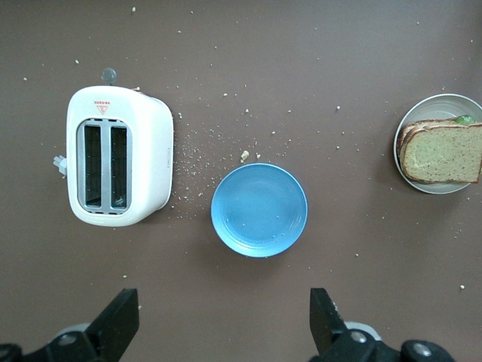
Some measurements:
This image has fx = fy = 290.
(1) The blue plate at (259, 210) narrower than 40 cm?
Solution: yep
(2) To reach the blue plate at (259, 210), does the white toaster need to go left or right, judging by the image?
Solution: right
